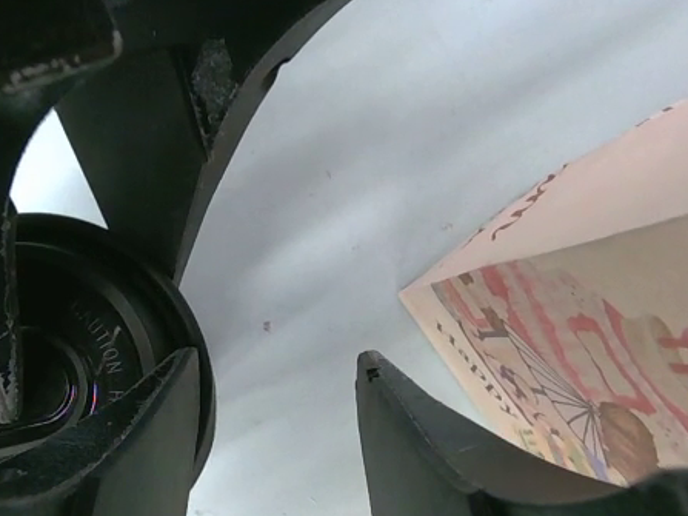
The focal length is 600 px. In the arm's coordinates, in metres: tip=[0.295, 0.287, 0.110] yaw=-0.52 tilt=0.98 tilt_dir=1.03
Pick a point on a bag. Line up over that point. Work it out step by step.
Bag: pixel (597, 321)
Going straight down, the gripper lands at: (270, 357)
Gap right in the picture ≈ 0.064 m
Gap up in the picture ≈ 0.008 m
Picture right, in the arm's axes = (cos(yaw), sin(yaw)) = (cos(-0.52), sin(-0.52)) = (0.868, -0.497)
Picture up, in the arm's axes = (-sin(yaw), cos(yaw)) = (0.497, 0.868)
Move = gap right · picture right + gap up · picture up = 0.064 · (0.868, -0.497) + 0.008 · (0.497, 0.868) = (0.060, -0.025) m
Goal = tip + move = (0.295, 0.287) + (0.060, -0.025) = (0.355, 0.262) m
Length of the move = √(0.060² + (-0.025)²) = 0.065 m
Already lined up (within 0.02 m)? 0.065 ≥ 0.02, so no
